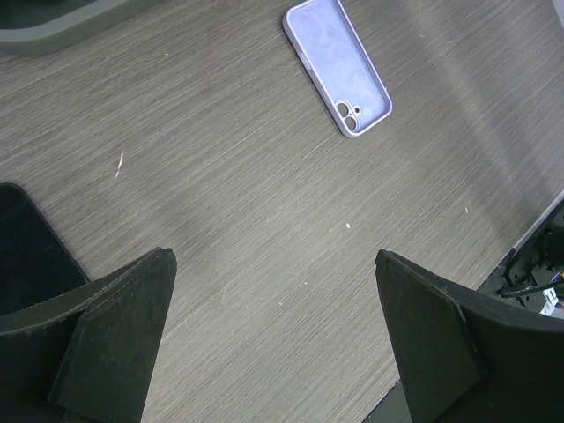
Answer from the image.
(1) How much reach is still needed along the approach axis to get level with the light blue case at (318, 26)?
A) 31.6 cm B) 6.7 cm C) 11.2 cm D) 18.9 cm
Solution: A) 31.6 cm
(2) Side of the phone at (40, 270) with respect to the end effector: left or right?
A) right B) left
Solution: B) left
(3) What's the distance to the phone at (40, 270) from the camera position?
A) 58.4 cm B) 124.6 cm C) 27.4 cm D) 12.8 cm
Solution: C) 27.4 cm
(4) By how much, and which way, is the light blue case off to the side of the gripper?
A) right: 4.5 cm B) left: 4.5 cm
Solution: A) right: 4.5 cm
